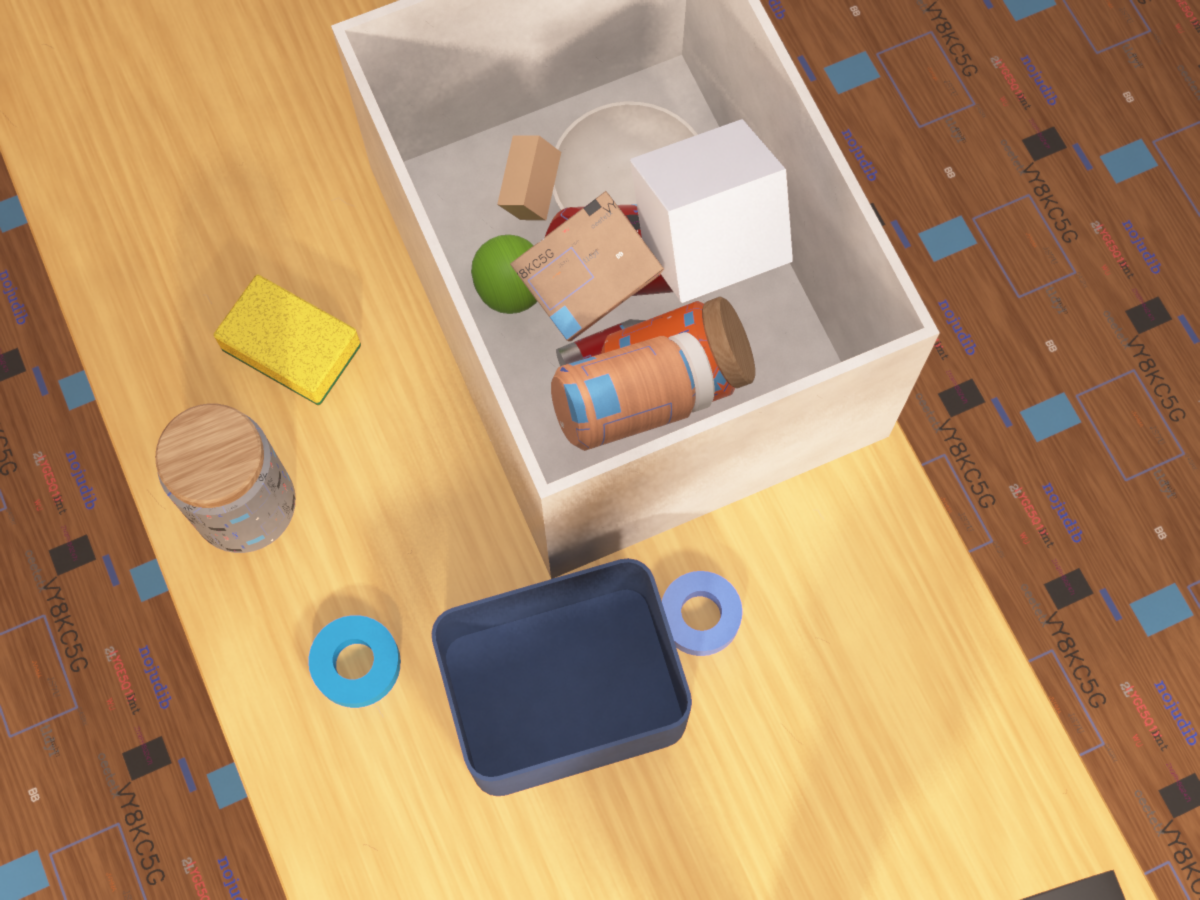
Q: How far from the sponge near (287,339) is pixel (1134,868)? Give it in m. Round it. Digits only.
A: 0.8
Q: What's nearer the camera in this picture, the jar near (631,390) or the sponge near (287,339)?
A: jar
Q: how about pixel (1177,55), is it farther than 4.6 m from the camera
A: No
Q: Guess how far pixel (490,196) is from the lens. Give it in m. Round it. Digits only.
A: 1.4
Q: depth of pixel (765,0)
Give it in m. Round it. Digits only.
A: 2.6
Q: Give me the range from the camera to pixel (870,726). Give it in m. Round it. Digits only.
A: 1.3
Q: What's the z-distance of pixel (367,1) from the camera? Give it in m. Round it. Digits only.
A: 1.5
